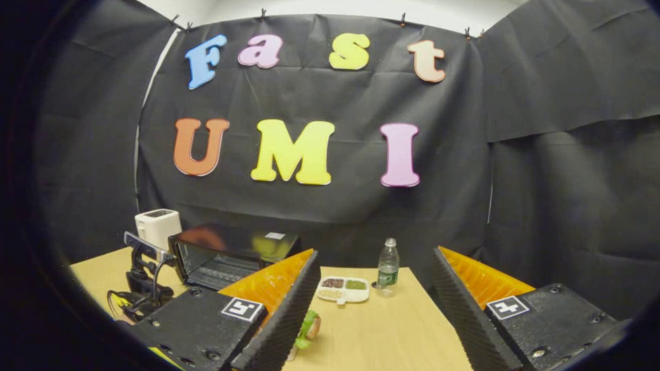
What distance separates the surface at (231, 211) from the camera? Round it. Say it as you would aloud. Thirty-seven inches
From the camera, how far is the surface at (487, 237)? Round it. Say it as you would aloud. Thirty-three inches
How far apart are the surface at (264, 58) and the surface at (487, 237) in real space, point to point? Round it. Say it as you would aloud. Fifty-seven inches
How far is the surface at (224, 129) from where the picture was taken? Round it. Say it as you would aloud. Thirty-seven inches
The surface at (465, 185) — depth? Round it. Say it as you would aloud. Thirty-four inches
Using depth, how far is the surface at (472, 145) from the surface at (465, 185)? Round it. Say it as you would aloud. Eight inches
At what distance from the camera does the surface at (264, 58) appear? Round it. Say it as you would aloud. Thirty-seven inches
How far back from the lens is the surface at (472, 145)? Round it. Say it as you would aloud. Thirty-three inches
